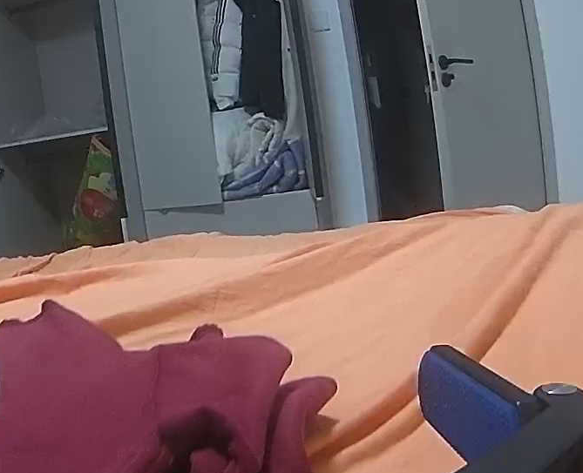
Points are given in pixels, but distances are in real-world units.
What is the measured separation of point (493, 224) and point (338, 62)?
2.111m

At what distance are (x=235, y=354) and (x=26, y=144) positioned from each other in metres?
3.106

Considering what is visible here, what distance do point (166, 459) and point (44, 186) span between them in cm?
357.7

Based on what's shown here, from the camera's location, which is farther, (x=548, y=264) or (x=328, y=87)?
(x=328, y=87)

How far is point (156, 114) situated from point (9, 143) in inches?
34.32

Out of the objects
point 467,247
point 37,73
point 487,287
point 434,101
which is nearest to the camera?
point 487,287

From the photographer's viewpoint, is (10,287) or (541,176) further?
(541,176)

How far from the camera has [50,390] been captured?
1.106 feet

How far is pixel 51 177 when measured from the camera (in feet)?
11.814

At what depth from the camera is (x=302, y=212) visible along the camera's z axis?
2914 mm

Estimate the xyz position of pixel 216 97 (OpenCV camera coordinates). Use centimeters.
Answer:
(-34.2, -64.0, 296.5)

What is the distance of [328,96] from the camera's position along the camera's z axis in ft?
9.321

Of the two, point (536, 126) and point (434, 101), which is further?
point (536, 126)

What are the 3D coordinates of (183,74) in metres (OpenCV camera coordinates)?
(-0.488, -0.740, 2.898)

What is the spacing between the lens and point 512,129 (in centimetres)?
260.3

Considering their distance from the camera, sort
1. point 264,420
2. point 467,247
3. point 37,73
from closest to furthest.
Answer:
point 264,420 < point 467,247 < point 37,73

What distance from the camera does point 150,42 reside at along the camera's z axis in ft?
9.483

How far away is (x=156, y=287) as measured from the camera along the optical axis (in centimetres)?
78.3

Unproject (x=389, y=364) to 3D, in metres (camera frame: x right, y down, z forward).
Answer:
(0.075, 0.096, 0.484)

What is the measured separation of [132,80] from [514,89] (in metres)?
1.730

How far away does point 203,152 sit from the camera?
2945 mm

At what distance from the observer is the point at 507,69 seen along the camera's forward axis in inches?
101.39

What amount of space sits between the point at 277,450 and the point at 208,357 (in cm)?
11.0
